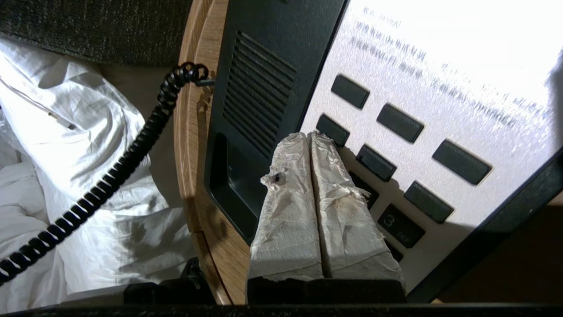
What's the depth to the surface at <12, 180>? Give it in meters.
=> I'd estimate 1.153 meters.
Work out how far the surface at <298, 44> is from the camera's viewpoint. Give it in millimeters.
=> Estimated at 120 millimeters.
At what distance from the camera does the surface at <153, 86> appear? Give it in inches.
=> The surface at <153, 86> sits about 20.9 inches away.
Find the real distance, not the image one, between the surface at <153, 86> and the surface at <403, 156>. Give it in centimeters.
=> Looks like 53.0 centimeters.
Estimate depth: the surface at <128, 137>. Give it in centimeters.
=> The depth is 52.1 centimeters.
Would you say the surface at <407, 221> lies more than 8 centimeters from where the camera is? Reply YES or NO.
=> YES.
